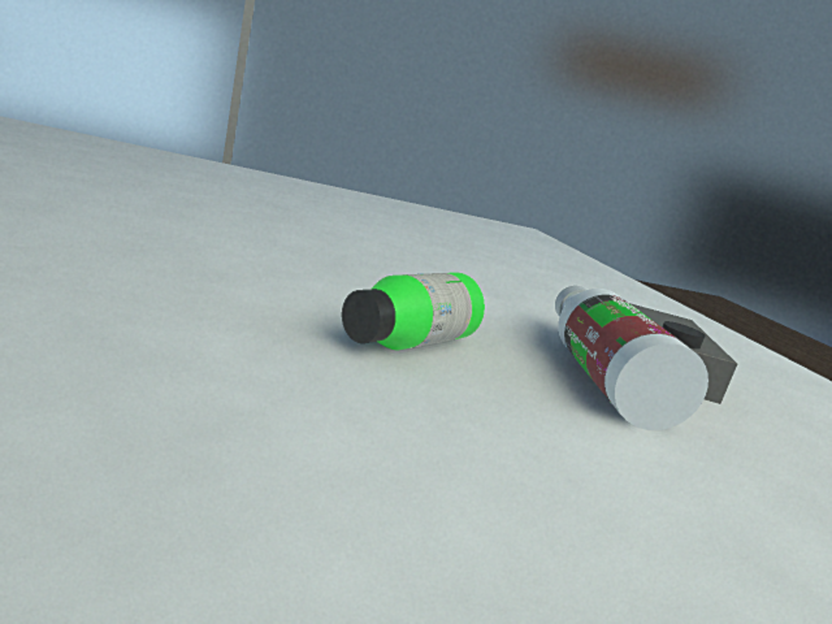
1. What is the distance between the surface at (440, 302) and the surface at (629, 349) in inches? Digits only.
4
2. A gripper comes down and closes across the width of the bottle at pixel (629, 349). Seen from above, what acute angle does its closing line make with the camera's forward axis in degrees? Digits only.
86
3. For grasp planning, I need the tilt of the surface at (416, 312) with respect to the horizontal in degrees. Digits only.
70
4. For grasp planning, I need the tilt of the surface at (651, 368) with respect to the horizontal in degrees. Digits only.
90
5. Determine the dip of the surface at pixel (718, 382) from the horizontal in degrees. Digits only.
90
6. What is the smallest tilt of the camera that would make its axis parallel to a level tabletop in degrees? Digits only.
17
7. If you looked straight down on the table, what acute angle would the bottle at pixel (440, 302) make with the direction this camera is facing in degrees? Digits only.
37
